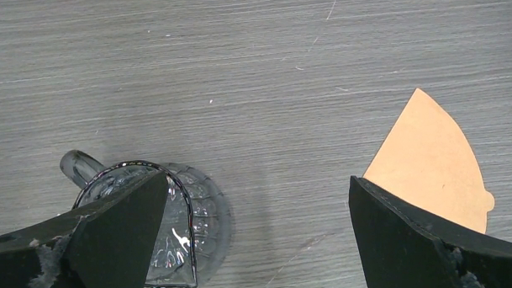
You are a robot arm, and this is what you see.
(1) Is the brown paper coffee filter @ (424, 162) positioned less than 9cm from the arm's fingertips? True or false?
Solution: False.
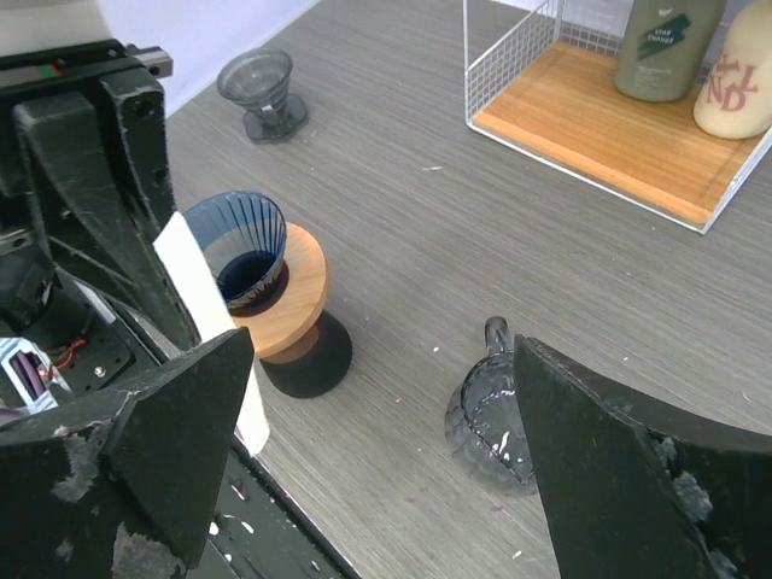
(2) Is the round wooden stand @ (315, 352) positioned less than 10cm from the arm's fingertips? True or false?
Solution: False.
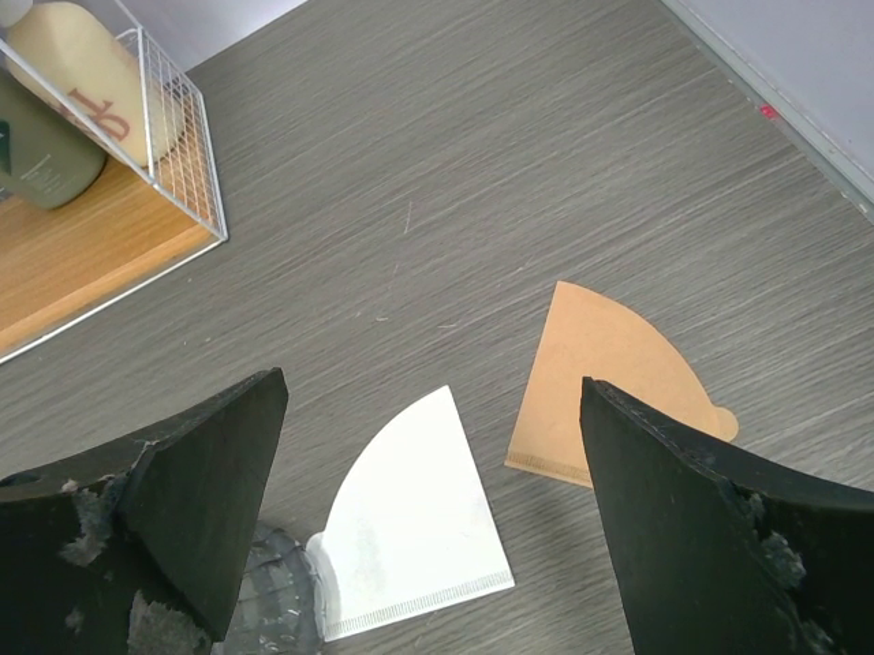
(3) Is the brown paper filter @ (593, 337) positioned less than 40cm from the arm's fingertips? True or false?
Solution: True.
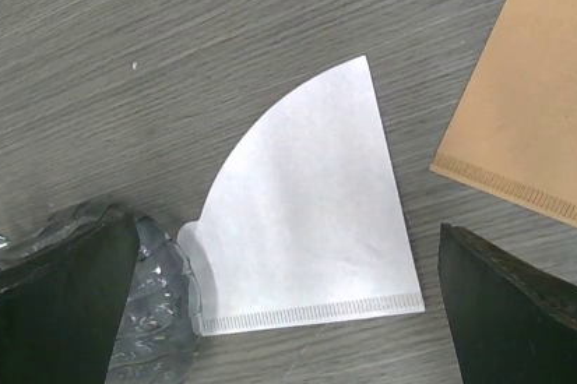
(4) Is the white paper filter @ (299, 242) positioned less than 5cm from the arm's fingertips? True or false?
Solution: False.
